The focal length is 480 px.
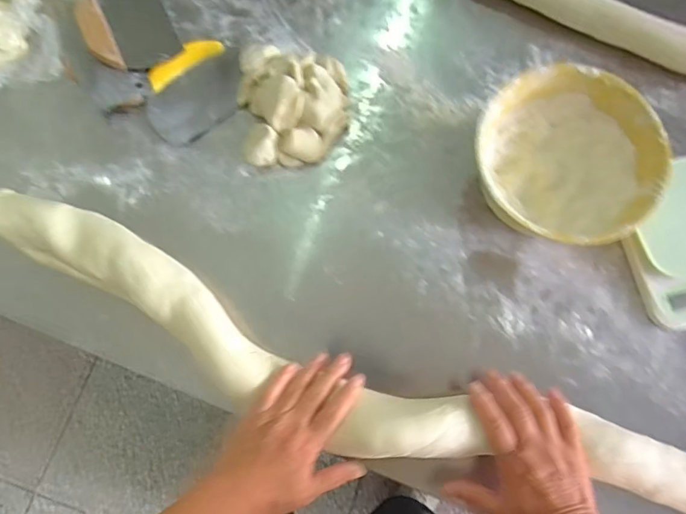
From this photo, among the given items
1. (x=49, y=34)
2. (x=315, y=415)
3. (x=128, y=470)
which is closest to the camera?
(x=315, y=415)

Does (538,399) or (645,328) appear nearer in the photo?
(538,399)

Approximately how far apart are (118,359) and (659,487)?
0.611m

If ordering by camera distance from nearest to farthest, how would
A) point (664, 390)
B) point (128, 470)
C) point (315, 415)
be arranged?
1. point (315, 415)
2. point (664, 390)
3. point (128, 470)

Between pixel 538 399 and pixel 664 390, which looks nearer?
pixel 538 399

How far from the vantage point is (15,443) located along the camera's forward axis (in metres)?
1.255

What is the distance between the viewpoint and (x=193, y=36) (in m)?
0.657

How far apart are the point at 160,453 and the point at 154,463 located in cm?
2.7

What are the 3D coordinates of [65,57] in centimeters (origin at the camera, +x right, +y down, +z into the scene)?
(-36.2, -26.0, 62.6)

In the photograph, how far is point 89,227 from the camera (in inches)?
21.24

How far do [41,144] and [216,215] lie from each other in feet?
0.823

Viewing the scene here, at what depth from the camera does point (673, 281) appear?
0.558 meters

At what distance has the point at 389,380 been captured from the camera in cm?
57.0

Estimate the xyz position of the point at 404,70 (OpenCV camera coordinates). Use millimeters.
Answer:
(83, -253, 651)

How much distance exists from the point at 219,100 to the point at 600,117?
0.475 m

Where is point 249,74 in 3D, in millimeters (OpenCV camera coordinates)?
(-119, -231, 609)

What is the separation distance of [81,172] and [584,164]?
623 mm

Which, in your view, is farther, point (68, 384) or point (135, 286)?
point (68, 384)

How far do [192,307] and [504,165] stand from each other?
0.408 metres

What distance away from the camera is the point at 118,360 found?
57.8 cm

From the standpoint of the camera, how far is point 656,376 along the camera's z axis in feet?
1.841

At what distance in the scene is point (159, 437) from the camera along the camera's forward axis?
1268 millimetres

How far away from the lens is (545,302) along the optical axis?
57.5 centimetres
